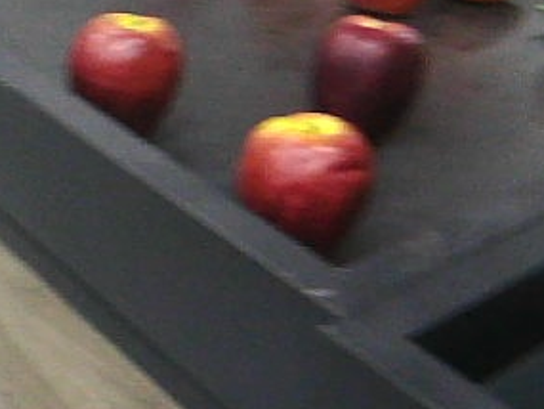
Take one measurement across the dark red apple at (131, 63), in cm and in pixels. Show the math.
Actual size: about 7.8 cm
Edges: (78, 30), (174, 90)
Apparent size = sqrt((174 - 78)^2 + (90 - 30)^2) = 113 px
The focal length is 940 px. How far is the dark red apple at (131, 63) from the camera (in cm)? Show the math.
Depth = focal length * actual size / apparent size = 940 * 7.8 / 113 = 64.9 cm
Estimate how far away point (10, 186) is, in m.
0.629
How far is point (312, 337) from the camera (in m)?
0.386
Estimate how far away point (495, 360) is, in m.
0.426
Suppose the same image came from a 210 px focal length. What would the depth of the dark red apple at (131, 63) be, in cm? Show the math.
Depth = focal length * actual size / apparent size = 210 * 7.8 / 113 = 14.5 cm
